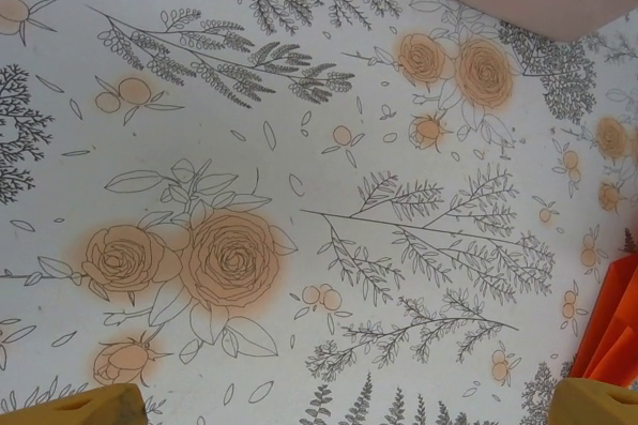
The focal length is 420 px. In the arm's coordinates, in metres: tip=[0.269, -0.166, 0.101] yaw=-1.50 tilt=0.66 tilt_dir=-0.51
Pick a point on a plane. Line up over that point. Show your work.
Plane: at (637, 309)
Going straight down, the gripper lands at: (260, 348)
Gap right in the picture ≈ 0.213 m
Gap up in the picture ≈ 0.010 m
Picture right, in the arm's axes = (cos(yaw), sin(yaw)) = (cos(-1.50), sin(-1.50)) = (0.071, -0.997)
Picture up, in the arm's axes = (-sin(yaw), cos(yaw)) = (0.997, 0.071)
Move = gap right * picture right + gap up * picture up = 0.213 * (0.071, -0.997) + 0.010 * (0.997, 0.071) = (0.025, -0.212) m
Goal = tip + move = (0.269, -0.166) + (0.025, -0.212) = (0.294, -0.378) m
Distance to move = sqrt(0.025^2 + (-0.212)^2) = 0.213 m
Already lined up (within 0.02 m)? 0.213 >= 0.02, so no
